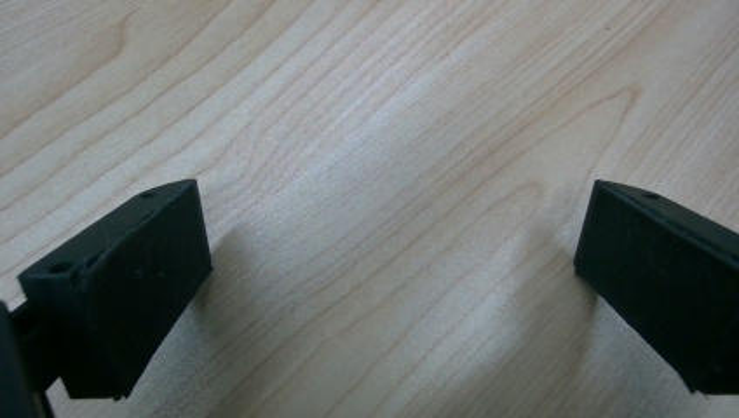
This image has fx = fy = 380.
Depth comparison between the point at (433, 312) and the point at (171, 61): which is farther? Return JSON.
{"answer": "point at (171, 61)"}
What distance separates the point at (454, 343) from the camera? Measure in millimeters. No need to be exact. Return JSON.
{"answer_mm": 90}
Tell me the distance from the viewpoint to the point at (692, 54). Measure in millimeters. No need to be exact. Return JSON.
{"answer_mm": 121}
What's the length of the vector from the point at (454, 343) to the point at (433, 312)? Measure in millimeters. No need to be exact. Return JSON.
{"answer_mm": 9}
